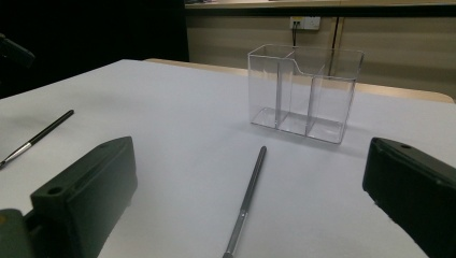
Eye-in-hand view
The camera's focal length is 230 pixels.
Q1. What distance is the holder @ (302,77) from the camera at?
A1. The camera is 27.0 cm from the holder @ (302,77).

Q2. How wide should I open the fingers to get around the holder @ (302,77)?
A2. Just about 12.6 cm.

